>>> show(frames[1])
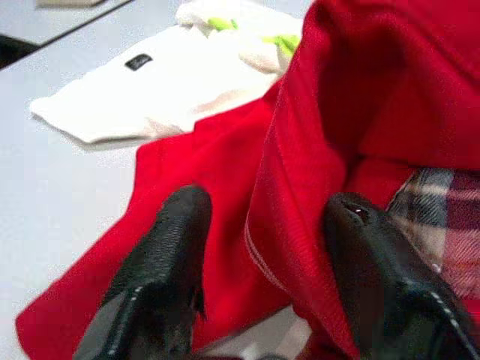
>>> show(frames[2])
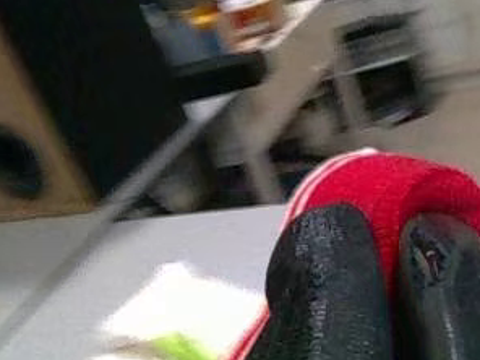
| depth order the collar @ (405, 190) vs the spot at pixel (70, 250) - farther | spot at pixel (70, 250) |
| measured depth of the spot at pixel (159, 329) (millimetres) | 520 |
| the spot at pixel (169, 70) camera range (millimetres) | 962 |
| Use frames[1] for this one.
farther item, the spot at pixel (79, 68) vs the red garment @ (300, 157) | spot at pixel (79, 68) |
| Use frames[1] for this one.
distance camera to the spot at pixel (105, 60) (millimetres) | 330 |
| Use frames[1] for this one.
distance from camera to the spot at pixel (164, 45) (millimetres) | 329 |
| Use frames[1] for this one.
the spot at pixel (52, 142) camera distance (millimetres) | 246 |
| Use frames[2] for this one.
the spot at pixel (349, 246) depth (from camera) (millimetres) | 74 |
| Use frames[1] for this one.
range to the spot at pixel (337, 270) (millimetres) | 84 |
